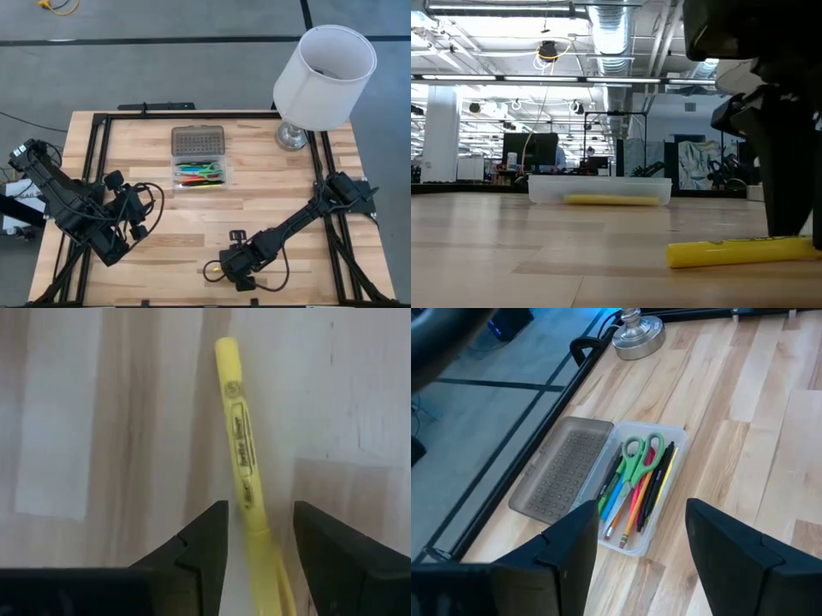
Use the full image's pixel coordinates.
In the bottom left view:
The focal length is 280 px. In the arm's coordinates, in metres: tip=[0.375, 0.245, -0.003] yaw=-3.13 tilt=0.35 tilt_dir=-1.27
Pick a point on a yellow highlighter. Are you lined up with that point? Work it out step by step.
Yellow highlighter: at (241, 454)
Where the gripper would land: (261, 509)
Error right in the image ≈ -0.008 m
Error up in the image ≈ 0.022 m
Image right, in the arm's axes = (cos(yaw), sin(yaw)) = (cos(-3.13), sin(-3.13)) = (-1.000, -0.012)
Image up, in the arm's axes = (-sin(yaw), cos(yaw)) = (0.012, -1.000)
Move = error right * image right + error up * image up = -0.008 * (-1.000, -0.012) + 0.022 * (0.012, -1.000) = (0.008, -0.022) m
New position = tip + move = (0.375, 0.245) + (0.008, -0.022) = (0.383, 0.223) m
Length of the move = sqrt(0.008^2 + (-0.022)^2) = 0.023 m
Lined up (within 0.02 m)? 0.023 >= 0.02, so no
